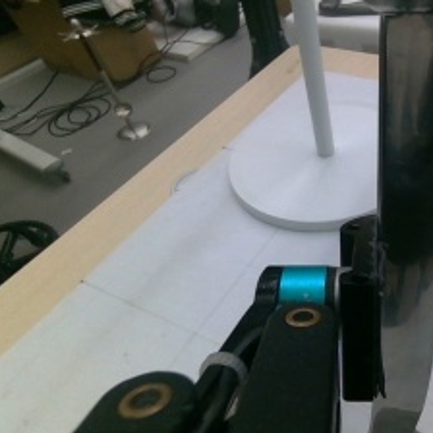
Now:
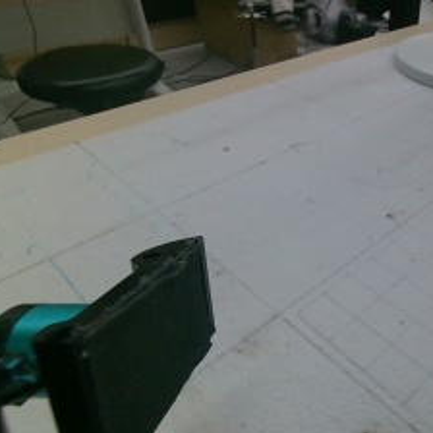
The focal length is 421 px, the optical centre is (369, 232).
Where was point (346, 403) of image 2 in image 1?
out of view
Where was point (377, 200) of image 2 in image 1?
out of view
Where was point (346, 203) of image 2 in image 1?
out of view
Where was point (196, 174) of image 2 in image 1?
out of view
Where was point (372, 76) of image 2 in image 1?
[206, 225]
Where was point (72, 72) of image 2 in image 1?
out of view
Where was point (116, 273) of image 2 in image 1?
out of view
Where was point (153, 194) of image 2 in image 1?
out of view
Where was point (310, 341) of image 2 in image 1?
out of view
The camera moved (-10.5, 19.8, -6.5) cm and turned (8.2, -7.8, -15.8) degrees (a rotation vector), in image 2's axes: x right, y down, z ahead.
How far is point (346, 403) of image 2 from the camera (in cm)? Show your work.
Match in image 1: out of view, so can't triangulate
Depth ≈ 18.4 cm
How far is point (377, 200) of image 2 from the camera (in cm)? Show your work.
Match in image 1: out of view, so can't triangulate
Depth ≈ 30.0 cm
